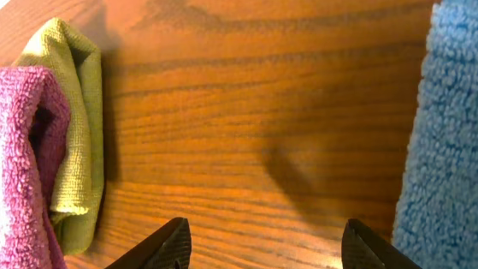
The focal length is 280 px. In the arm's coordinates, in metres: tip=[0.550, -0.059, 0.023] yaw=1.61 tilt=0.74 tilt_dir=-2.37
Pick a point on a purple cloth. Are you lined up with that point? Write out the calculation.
Purple cloth: at (26, 265)
Spot straight below the gripper: (296, 217)
Offset right in the picture ≈ -0.148 m
Offset up in the picture ≈ -0.037 m
Picture right, in the arm's axes = (cos(yaw), sin(yaw)) = (cos(1.61), sin(1.61)) = (-0.039, 0.999)
Picture up, in the arm's axes = (-sin(yaw), cos(yaw)) = (-0.999, -0.039)
Move = offset right * picture right + offset up * picture up = -0.148 * (-0.039, 0.999) + (-0.037) * (-0.999, -0.039) = (0.043, -0.146) m
New position = tip + move = (0.550, -0.059) + (0.043, -0.146) = (0.593, -0.205) m
Distance to move = sqrt(0.043^2 + (-0.146)^2) = 0.152 m
Lined up (within 0.02 m)? 0.152 >= 0.02, so no
